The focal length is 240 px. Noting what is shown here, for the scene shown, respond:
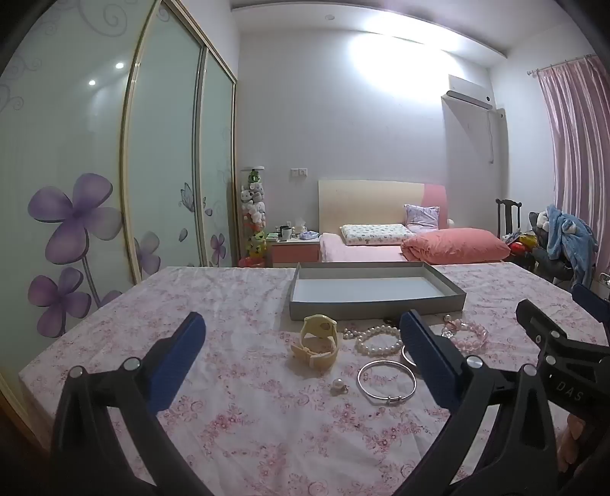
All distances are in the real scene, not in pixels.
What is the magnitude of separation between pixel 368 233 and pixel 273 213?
1.009m

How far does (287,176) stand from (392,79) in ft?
5.732

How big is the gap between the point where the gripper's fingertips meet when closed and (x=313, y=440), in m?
0.145

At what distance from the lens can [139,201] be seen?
36.52 inches

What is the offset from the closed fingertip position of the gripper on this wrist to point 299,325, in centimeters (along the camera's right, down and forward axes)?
(-0.8, 8.8, 23.7)

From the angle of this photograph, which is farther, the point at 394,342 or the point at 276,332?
the point at 276,332

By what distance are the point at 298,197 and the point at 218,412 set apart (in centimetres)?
234.5

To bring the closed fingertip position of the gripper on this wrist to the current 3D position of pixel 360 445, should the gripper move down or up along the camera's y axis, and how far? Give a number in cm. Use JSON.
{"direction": "down", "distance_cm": 14.2}

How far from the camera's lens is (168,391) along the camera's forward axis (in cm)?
6.3

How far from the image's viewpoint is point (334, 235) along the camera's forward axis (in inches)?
93.77

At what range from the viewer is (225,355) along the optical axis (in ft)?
0.928

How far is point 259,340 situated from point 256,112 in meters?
2.531

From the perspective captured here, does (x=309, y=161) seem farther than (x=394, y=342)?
Yes

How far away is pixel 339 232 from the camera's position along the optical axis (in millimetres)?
2415

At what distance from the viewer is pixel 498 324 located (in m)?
0.295

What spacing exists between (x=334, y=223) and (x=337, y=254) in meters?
0.699

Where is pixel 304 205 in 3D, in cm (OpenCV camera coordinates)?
(0.2, -45.9, 243.9)

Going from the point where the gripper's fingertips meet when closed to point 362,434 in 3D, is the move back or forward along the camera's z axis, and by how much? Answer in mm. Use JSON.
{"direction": "forward", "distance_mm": 35}

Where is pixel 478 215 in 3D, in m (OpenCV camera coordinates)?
(2.245, -0.435, 2.387)

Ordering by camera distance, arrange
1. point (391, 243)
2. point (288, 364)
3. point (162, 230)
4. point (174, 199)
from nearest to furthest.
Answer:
point (288, 364) → point (162, 230) → point (174, 199) → point (391, 243)

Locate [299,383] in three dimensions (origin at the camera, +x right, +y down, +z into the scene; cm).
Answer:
(-0.6, 15.5, 24.1)

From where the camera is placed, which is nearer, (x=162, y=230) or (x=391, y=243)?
(x=162, y=230)

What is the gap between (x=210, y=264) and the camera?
177.5cm

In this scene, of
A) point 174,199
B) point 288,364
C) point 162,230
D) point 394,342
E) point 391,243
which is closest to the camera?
point 288,364

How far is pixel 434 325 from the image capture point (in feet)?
1.094

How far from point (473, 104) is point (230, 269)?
3.391m

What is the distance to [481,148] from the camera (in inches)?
86.55
